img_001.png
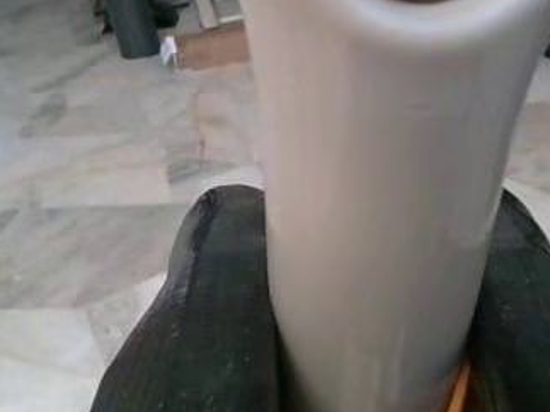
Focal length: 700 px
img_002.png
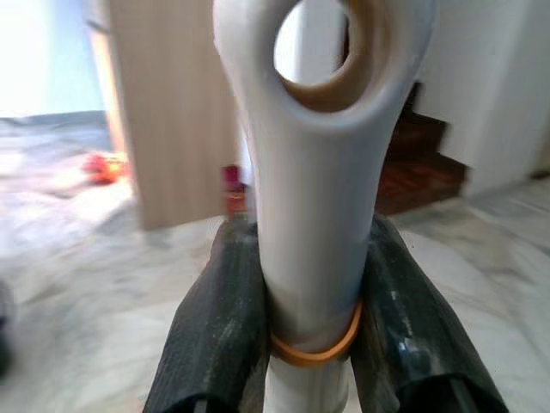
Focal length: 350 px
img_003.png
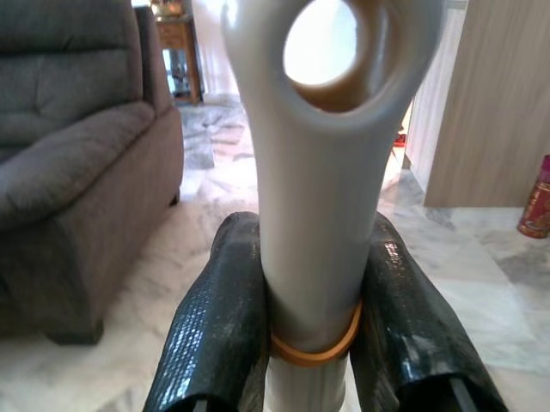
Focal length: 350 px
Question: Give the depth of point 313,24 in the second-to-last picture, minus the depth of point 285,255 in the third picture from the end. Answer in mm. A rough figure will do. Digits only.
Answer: 903

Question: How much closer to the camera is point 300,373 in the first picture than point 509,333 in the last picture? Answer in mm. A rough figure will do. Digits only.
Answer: 945

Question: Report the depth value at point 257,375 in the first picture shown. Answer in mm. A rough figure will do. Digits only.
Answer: 64

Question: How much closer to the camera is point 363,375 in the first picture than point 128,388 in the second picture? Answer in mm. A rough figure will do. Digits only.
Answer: 831

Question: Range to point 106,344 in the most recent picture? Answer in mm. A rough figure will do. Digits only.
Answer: 1032

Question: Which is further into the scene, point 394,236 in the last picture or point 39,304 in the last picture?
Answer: point 39,304 in the last picture

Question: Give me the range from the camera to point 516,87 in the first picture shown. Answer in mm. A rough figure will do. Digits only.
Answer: 63

